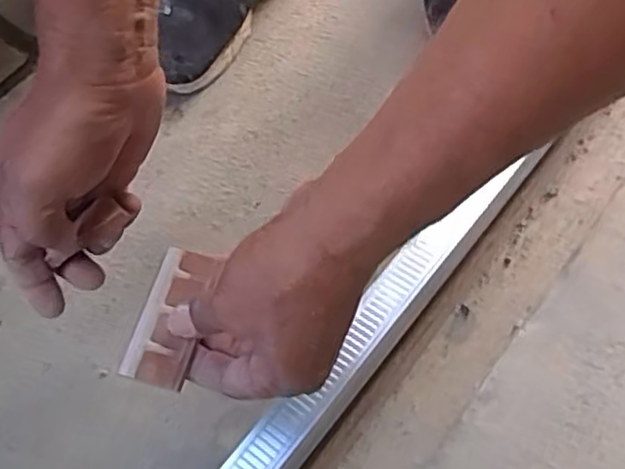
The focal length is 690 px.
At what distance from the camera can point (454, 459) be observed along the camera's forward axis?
40.9 cm

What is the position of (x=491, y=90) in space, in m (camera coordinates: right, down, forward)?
(0.065, -0.053, 0.259)

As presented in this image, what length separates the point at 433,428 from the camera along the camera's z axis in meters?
0.48

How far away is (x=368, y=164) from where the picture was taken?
29.3cm

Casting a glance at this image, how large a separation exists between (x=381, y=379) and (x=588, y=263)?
15.7cm

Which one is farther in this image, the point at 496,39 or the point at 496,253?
the point at 496,253

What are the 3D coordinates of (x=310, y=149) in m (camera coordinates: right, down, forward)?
(-0.003, -0.071, 0.576)

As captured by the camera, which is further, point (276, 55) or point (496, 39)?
point (276, 55)

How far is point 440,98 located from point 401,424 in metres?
0.28

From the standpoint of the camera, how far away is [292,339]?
1.078 feet

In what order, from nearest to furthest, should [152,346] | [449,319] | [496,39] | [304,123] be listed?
[496,39], [152,346], [449,319], [304,123]

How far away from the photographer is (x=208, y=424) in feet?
1.47

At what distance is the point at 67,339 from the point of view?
495 millimetres

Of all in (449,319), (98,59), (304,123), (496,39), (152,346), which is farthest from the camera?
(304,123)

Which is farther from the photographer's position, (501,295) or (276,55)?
(276,55)

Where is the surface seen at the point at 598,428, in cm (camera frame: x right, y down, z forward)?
(16.0, 10.9, 40.0)

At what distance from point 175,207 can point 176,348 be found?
0.19 metres

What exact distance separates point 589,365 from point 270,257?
0.22m

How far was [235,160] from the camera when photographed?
57.3 cm

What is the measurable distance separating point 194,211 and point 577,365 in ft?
0.98

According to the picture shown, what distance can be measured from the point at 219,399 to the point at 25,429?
0.459 feet

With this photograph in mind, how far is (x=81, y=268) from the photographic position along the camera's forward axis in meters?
0.41

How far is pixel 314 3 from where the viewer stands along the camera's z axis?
66.2 centimetres
